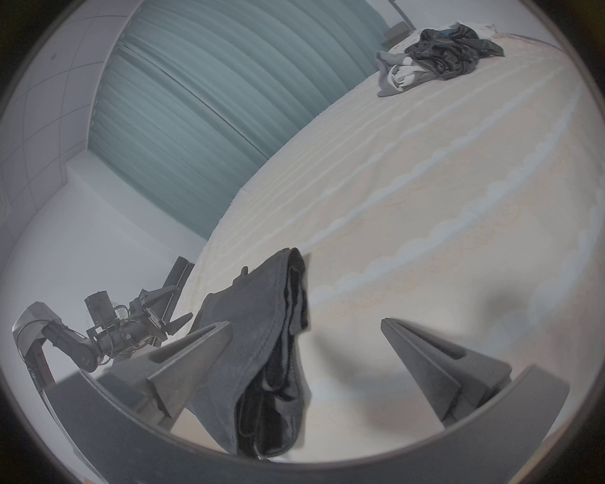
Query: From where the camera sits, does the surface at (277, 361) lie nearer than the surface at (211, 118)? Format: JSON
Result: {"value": true}
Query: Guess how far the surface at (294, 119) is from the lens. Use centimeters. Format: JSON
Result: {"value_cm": 126}
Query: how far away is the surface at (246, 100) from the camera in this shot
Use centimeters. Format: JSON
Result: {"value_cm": 112}
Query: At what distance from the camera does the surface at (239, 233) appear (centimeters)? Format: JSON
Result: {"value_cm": 48}
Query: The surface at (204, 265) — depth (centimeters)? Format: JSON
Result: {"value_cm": 61}
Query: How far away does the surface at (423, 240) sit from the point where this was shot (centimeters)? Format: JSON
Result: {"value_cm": 10}
